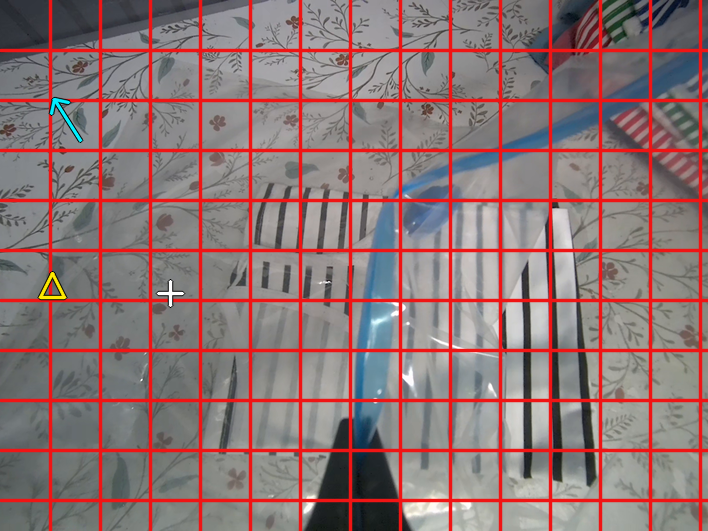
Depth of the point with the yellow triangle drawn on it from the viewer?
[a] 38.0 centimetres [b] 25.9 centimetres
b
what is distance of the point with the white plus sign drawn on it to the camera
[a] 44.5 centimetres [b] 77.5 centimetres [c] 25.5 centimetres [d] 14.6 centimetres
c
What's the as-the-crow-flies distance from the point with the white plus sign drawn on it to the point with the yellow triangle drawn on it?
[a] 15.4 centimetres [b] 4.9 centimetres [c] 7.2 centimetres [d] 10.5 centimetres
d
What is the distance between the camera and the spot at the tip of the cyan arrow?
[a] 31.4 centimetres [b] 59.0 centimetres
a
